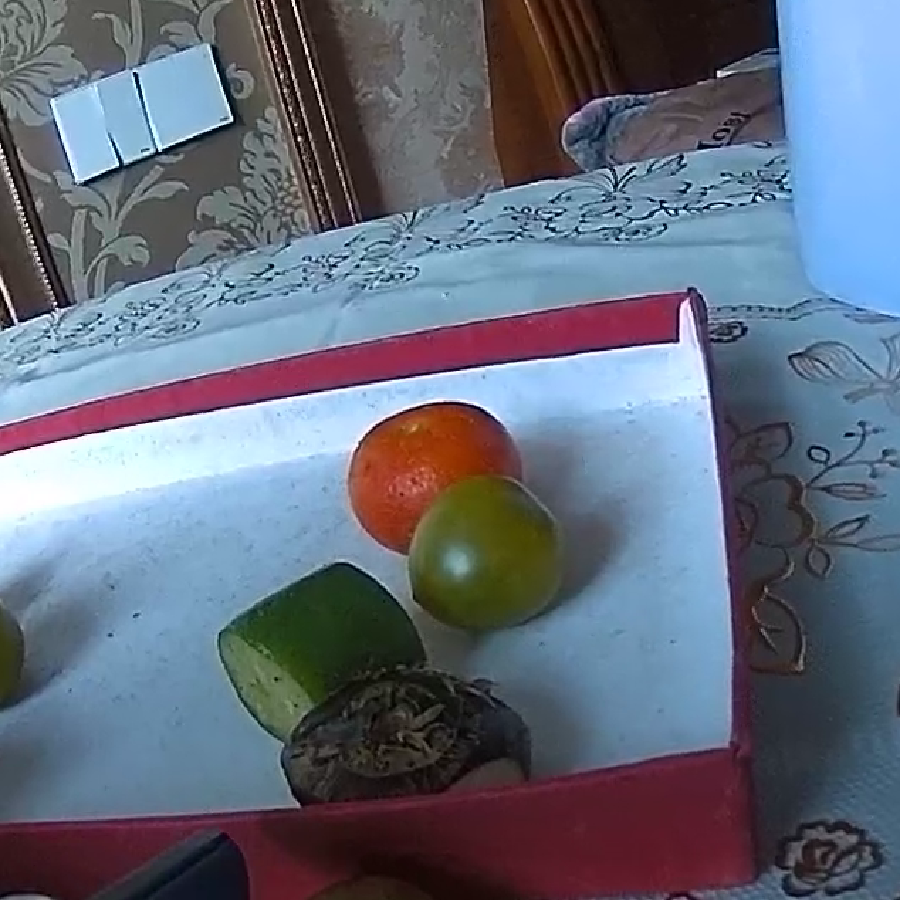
After spinning the image a full circle, would the tray near (127, 527) lie right or left of centre?

Left.

If this photo were rotated a quarter turn anticlockwise, which part would the tray near (127, 527) end up in, top or bottom?

Bottom.

